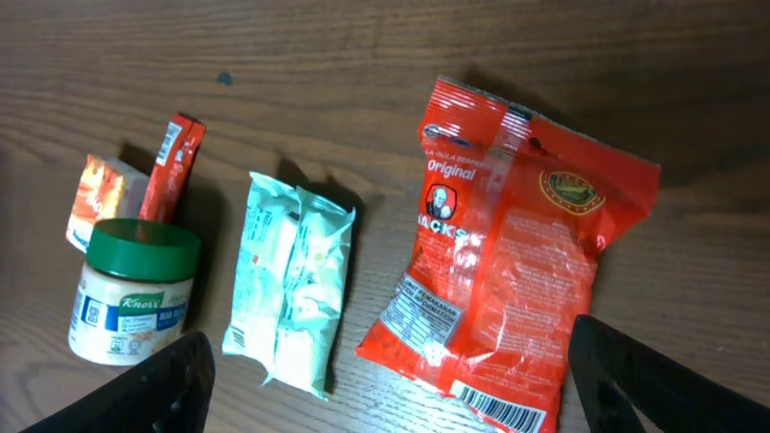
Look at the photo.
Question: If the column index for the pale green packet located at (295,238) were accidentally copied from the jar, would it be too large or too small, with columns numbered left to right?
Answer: too small

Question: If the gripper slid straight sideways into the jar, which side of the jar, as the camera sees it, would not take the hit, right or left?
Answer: left

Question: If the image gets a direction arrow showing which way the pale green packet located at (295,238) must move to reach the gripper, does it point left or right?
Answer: right

